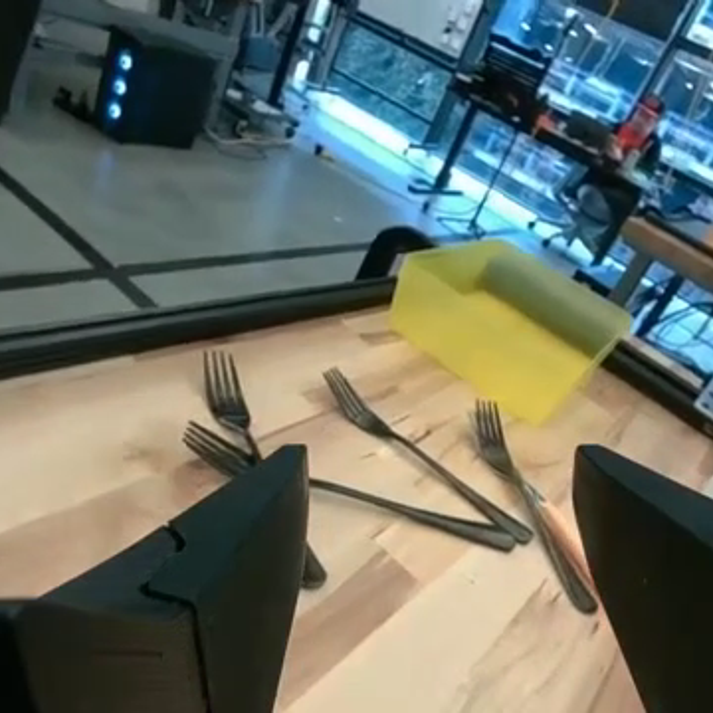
Query: in gripper frame, up/down to the handle seen at <480, 533> (centimeters)?
Result: Seen from the wrist camera, the handle seen at <480, 533> sits off the gripper axis vertically, at 17.5 cm down.
Query: What is the remaining forward travel for the fingers to reach the handle seen at <480, 533> (centimeters)?
Result: Along the gripper's pointing direction, the handle seen at <480, 533> lies ahead of the fingertips by 23.5 cm.
Query: Does the handle seen at <480, 533> lie on the left-hand or right-hand side of the gripper?
Result: Relative to the gripper, the handle seen at <480, 533> is on the right.
